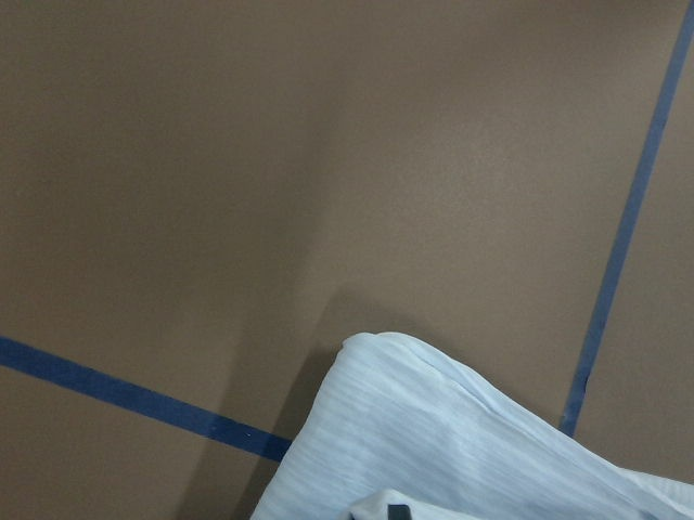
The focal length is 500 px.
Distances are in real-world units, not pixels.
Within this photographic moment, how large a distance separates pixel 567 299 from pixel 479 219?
0.06 metres

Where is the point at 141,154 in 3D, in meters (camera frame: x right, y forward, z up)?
(-0.084, 0.207, 0.045)

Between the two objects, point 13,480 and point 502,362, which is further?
point 502,362

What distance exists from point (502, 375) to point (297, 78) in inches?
6.71

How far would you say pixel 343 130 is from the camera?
232 millimetres

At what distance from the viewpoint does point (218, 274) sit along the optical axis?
21.2 cm

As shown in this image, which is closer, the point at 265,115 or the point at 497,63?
the point at 265,115

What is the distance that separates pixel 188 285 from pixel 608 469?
0.22 metres

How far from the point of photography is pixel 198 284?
0.686 ft

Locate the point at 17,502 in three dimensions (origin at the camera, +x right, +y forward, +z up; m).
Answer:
(-0.122, 0.185, -0.089)

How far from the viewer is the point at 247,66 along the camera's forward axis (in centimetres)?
22.1

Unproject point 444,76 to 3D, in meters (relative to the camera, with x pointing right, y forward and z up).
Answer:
(0.048, 0.250, 0.092)

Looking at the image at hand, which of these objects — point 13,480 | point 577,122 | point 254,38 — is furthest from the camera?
point 577,122

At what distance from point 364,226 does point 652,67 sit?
200 mm

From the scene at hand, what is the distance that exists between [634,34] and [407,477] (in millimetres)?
270

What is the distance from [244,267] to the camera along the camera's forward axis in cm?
21.5

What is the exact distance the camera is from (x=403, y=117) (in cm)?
24.1

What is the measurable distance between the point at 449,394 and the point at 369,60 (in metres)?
0.16

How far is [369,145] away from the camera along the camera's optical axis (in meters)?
0.23

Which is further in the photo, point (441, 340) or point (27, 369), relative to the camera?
point (441, 340)

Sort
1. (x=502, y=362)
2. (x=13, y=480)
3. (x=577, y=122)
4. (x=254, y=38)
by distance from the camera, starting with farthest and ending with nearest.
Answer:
(x=577, y=122), (x=502, y=362), (x=254, y=38), (x=13, y=480)

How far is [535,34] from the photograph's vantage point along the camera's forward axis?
10.50 inches

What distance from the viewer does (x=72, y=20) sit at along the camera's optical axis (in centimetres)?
20.2
